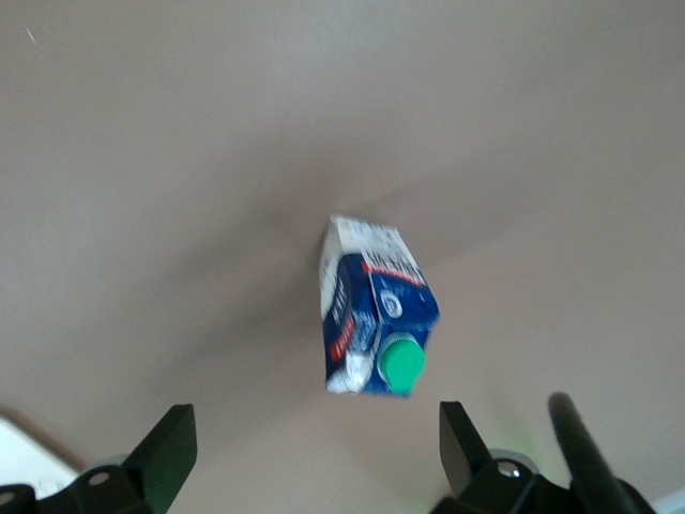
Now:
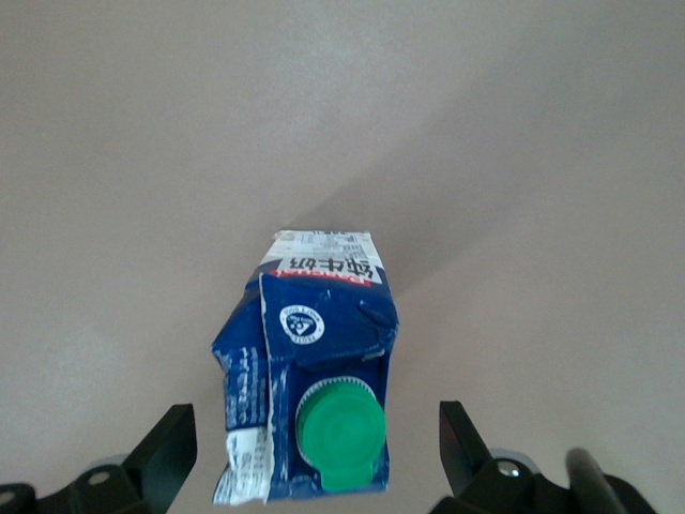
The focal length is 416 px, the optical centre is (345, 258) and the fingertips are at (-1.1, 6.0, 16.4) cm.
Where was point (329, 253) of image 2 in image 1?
[381, 249]
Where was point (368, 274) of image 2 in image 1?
[416, 275]
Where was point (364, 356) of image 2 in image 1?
[420, 329]
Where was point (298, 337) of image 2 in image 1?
[390, 313]
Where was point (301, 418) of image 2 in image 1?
[387, 355]
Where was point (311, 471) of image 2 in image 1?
[383, 382]
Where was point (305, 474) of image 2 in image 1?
[380, 383]
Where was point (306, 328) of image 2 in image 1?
[393, 308]
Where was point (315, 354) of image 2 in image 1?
[399, 324]
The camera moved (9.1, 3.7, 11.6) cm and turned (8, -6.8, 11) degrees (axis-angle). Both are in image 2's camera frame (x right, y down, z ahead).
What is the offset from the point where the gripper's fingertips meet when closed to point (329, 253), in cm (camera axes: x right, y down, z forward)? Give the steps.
Match in image 1: (381, 249)
Lens distortion: small
Without the rotation = (381, 249) rotated by (-8, 6.8, -11) degrees = (435, 296)
Parallax in x = 435 - 329 = 106 px
Pixels from centre = 435 - 345 = 90 px
Depth = (focal length * move right - pixels from centre * move ahead) / parallax = (416 * 9.1 - 90 * 11.6) / 106 = (3785.6 - 1044) / 106 = 2741.6 / 106 = 25.9 cm
Right of the camera = (x - centre x) * depth / focal length = (329 - 345) * 25.9 / 416 = -1.0 cm
Down from the camera = (y - centre y) * depth / focal length = (253 - 258) * 25.9 / 416 = -0.3 cm
Offset = (right, down, depth) - fingertips = (-1.0, -0.3, 25.9) - (-1.1, 6.0, 16.4) = (0.1, -6.3, 9.5) cm
Between the fingers? no
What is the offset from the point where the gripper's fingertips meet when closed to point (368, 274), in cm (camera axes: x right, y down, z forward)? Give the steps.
Match in image 1: (416, 275)
Lens distortion: small
Without the rotation = (416, 275) rotated by (-8, 6.8, -11) degrees = (477, 315)
Parallax in x = 477 - 368 = 109 px
Pixels from centre = 477 - 345 = 132 px
Depth = (focal length * move right - pixels from centre * move ahead) / parallax = (416 * 9.1 - 132 * 11.6) / 109 = (3785.6 - 1531.2) / 109 = 2254.4 / 109 = 20.7 cm
Right of the camera = (x - centre x) * depth / focal length = (368 - 345) * 20.7 / 416 = 1.1 cm
Down from the camera = (y - centre y) * depth / focal length = (274 - 258) * 20.7 / 416 = 0.8 cm
Offset = (right, down, depth) - fingertips = (1.1, 0.8, 20.7) - (-1.1, 6.0, 16.4) = (2.2, -5.2, 4.3) cm
Between the fingers? no
